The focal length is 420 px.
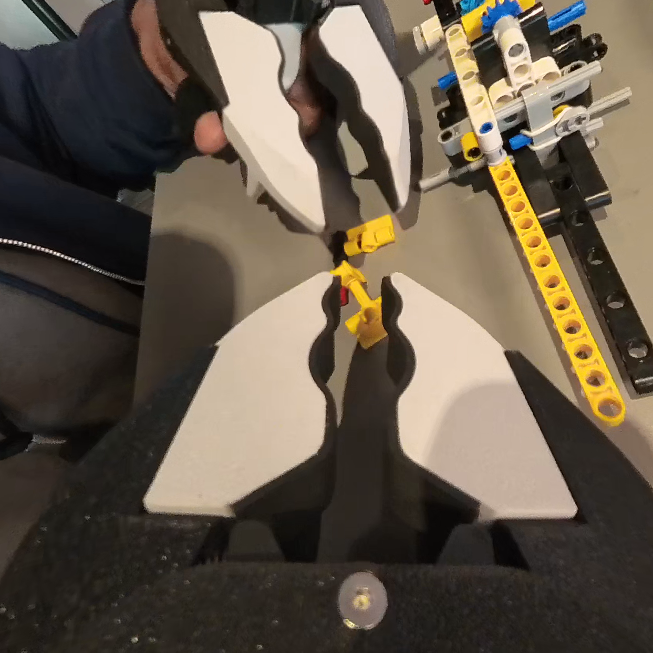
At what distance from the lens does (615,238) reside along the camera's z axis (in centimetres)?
13.9

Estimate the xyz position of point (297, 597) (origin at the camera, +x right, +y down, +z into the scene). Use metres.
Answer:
(-0.003, 0.032, 0.052)

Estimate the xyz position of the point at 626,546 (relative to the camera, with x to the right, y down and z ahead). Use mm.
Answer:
(43, 31, 58)

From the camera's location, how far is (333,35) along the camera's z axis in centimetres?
17.5

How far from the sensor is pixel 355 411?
6.84 inches

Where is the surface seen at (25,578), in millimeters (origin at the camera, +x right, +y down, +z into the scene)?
(-38, 32, 60)

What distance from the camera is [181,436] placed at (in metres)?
0.077

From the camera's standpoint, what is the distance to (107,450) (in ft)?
0.248

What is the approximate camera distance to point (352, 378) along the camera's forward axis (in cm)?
18.0

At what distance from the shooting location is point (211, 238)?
282mm

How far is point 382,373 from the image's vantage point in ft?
0.568

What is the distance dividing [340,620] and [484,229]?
0.156 m

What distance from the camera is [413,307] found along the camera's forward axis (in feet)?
0.356
